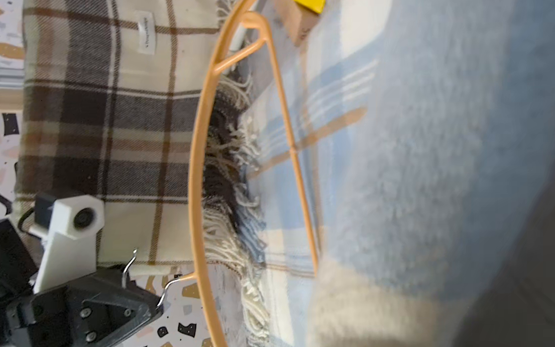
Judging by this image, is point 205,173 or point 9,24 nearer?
point 205,173

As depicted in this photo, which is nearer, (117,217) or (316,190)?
(316,190)

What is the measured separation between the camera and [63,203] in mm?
327

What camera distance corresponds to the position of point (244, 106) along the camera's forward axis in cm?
45.5

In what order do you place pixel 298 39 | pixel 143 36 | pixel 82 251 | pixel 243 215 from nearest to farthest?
pixel 298 39
pixel 82 251
pixel 243 215
pixel 143 36

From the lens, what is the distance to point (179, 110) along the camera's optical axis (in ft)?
1.626

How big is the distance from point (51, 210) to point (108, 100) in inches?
7.97

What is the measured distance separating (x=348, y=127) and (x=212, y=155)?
0.979 ft

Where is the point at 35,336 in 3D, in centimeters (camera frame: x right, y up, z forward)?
(-19.7, -12.8, 32.1)

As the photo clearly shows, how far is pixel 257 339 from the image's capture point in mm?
395

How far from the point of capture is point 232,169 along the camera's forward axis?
42.1 centimetres

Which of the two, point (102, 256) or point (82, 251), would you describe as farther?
point (102, 256)

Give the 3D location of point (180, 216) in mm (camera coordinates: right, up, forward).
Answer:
(-124, -56, 486)

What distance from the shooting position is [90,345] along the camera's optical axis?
13.17 inches

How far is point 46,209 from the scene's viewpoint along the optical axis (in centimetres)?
33.4

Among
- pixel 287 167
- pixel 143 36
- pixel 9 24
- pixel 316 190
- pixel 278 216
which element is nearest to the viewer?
pixel 316 190

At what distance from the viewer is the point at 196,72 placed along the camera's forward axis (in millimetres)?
483

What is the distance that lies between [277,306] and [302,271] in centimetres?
8.6

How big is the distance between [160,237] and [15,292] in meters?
0.152

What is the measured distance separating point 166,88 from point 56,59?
0.122 m

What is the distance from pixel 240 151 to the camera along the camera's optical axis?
398 mm

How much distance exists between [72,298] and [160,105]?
256 millimetres

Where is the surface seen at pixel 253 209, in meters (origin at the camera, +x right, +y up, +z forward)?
(-0.022, -0.037, 0.371)
